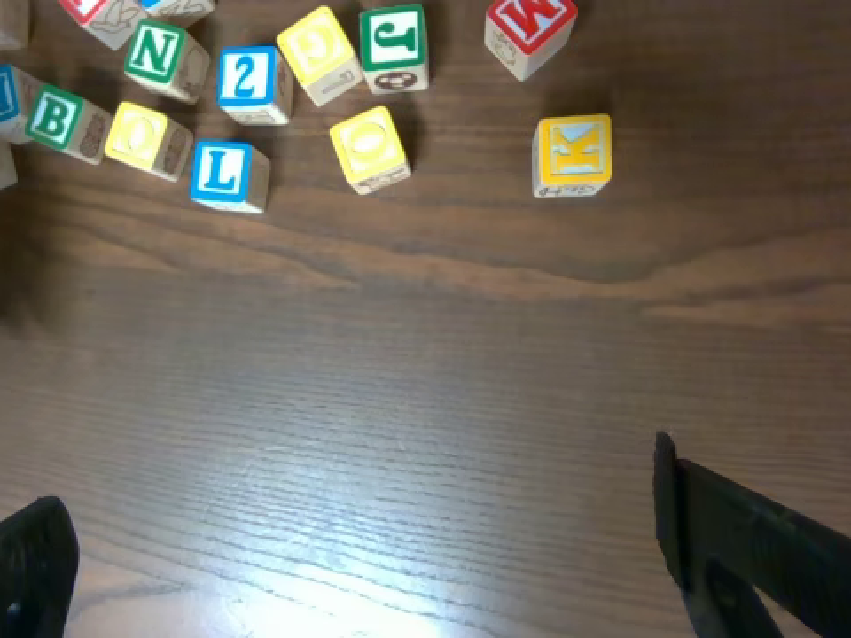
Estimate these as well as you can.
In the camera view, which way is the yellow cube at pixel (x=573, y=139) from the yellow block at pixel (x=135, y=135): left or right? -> right
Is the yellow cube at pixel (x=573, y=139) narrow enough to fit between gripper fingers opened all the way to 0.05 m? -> yes
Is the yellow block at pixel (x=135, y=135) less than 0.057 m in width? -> yes
